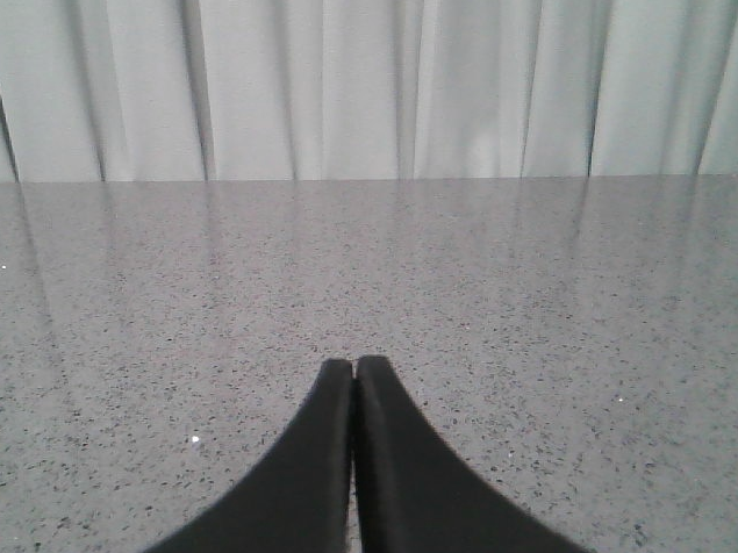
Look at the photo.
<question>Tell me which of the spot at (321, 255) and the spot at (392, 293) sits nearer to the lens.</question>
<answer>the spot at (392, 293)</answer>
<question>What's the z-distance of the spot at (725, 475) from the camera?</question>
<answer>approximately 26.8 cm</answer>
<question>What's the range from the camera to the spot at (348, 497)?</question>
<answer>approximately 7.3 cm</answer>
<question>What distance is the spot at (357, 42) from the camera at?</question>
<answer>approximately 68.0 cm</answer>
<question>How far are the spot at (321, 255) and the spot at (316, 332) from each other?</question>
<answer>approximately 14.1 cm</answer>
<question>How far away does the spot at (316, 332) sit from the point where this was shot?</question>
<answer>approximately 38.2 cm</answer>
